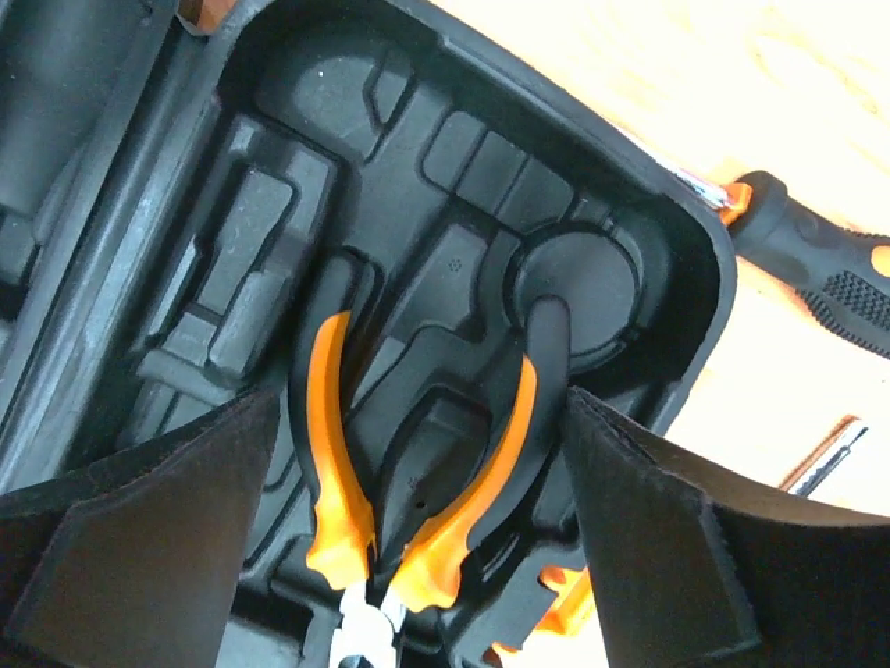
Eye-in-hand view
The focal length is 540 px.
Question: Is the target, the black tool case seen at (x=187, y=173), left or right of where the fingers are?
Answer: Left.

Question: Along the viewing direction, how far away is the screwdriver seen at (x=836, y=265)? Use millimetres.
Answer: About 151 mm.

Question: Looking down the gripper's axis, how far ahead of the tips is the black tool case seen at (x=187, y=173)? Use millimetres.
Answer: About 25 mm.

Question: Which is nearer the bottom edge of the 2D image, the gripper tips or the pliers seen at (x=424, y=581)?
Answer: The pliers seen at (x=424, y=581).

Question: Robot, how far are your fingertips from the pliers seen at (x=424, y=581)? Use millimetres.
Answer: About 49 mm.

